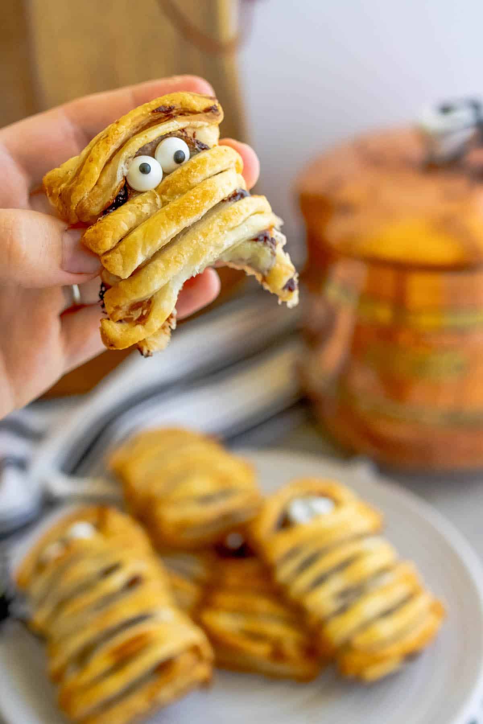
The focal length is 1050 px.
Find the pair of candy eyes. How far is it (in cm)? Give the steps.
Position in the image: (157, 164)
Edge pixels: (129, 184), (186, 143)
Apparent span = √((186 - 129)² + (184 - 143)²) = 70 px
Physical span ≈ 2.1 cm
Depth = focal length × physical span / apparent span = 1050 × 2.1 / 70 = 31.5 cm
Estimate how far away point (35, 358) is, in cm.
41.8
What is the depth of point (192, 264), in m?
0.31
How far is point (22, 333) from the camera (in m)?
0.41
